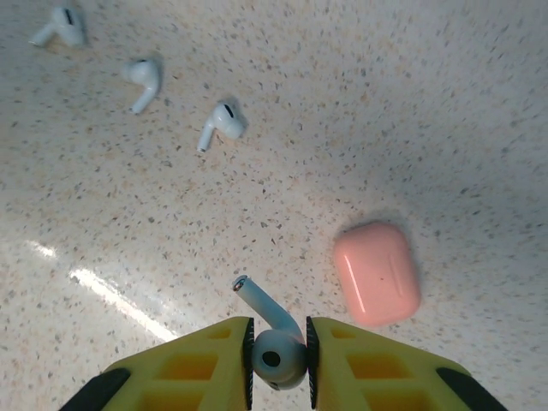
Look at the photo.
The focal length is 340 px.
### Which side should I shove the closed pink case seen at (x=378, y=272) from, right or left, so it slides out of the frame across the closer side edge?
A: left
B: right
A

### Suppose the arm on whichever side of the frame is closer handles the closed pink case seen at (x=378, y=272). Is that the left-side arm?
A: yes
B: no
B

